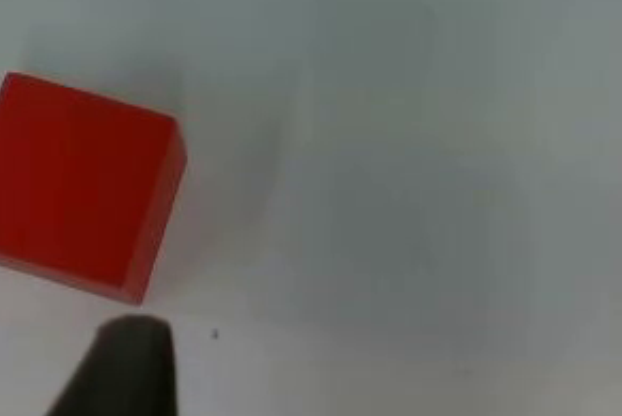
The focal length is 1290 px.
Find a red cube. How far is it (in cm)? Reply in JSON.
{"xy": [64, 186], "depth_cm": 34.7}
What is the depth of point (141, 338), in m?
0.109
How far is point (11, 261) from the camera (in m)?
0.354
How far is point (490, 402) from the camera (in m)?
0.375
